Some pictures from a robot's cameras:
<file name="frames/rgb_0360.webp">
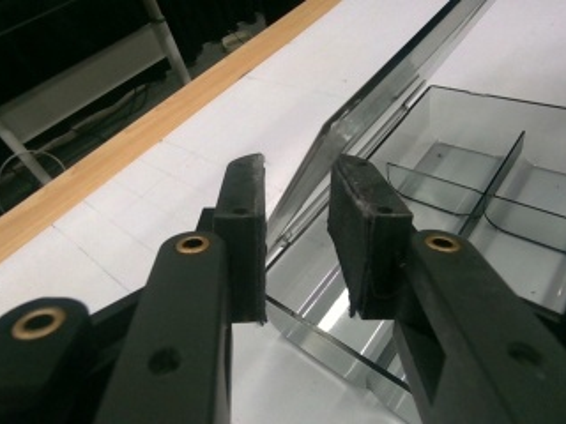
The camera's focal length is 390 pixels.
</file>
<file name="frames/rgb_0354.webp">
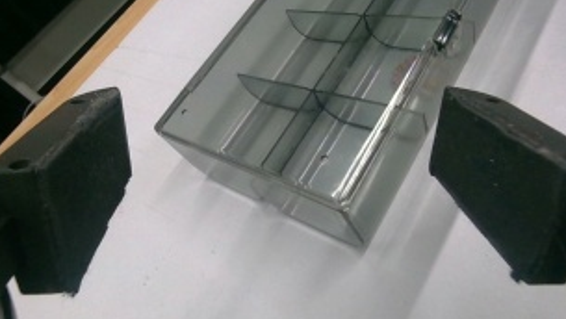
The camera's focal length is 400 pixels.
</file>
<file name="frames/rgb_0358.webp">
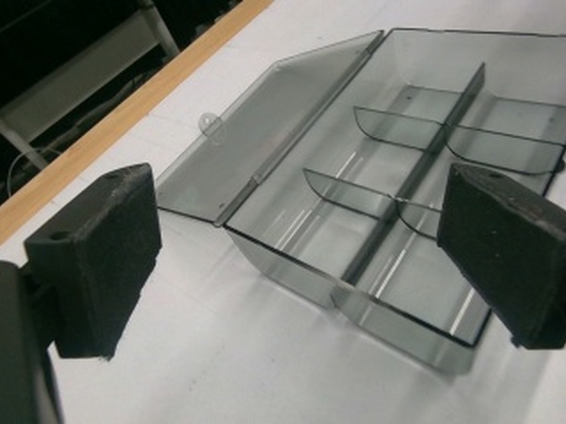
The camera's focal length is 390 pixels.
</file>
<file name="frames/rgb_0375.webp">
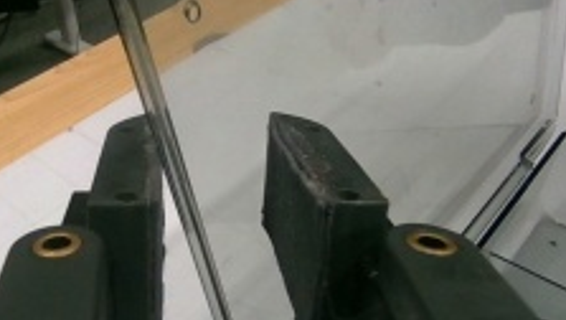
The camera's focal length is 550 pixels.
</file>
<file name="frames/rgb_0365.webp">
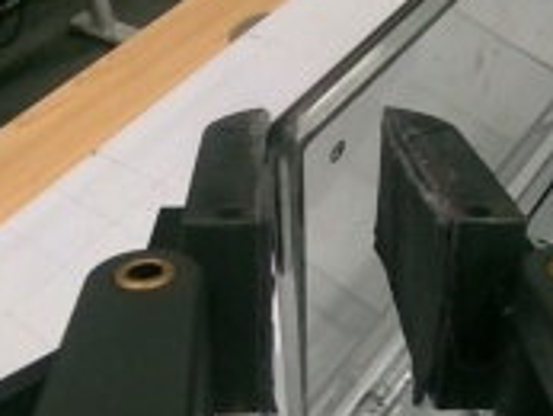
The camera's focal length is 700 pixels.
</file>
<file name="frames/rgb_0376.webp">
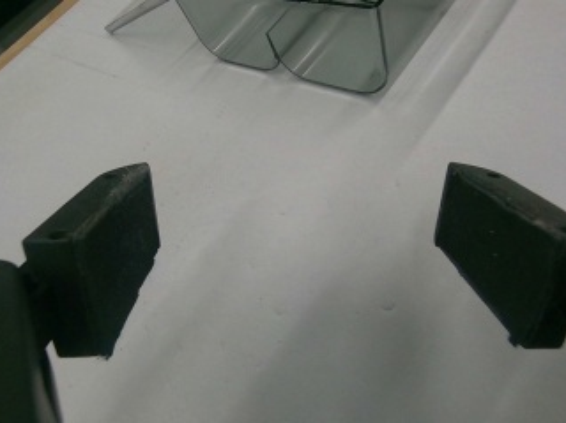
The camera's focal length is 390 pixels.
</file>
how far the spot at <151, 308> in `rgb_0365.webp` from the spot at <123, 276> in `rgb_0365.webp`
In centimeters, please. 0.7
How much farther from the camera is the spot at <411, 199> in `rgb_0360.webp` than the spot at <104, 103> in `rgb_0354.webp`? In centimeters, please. 15.5
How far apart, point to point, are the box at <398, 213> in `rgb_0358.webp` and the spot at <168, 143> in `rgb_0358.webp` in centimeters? 21.7
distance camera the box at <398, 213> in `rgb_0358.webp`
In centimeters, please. 20.6
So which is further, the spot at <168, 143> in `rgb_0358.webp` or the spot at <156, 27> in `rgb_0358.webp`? spot at <156, 27> in `rgb_0358.webp`
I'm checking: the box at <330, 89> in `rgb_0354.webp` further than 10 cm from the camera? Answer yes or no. yes
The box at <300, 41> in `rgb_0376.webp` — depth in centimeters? 18.9
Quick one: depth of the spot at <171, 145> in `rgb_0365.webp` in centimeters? 35.6
